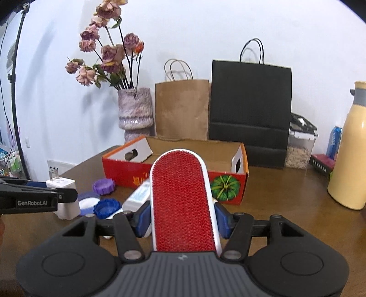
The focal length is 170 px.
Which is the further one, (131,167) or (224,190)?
(131,167)

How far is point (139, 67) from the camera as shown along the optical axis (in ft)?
1.912

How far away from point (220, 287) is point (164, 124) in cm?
60.0

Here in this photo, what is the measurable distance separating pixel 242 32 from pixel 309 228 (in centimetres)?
63.5

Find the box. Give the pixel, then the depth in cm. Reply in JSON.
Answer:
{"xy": [128, 170], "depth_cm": 36.1}

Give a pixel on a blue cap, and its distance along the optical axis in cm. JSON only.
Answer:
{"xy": [107, 208], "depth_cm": 29.3}

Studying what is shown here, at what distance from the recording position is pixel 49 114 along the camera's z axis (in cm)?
83.2

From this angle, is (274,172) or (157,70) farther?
(157,70)

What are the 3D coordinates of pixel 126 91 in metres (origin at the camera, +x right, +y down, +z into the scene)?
(-0.195, -0.251, 0.514)

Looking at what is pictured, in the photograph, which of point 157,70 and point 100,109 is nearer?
point 157,70

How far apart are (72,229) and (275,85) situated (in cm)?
54.5

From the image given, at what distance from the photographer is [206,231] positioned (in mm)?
106

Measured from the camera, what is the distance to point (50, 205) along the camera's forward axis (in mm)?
127

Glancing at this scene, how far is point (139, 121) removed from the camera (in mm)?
568

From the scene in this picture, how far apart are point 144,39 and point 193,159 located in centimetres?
67.7

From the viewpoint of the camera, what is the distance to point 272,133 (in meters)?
0.460

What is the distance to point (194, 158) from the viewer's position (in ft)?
0.461

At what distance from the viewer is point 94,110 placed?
732 millimetres

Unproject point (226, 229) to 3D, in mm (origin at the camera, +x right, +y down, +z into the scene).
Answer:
(26, 39, 95)

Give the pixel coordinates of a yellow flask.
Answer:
[350, 151]
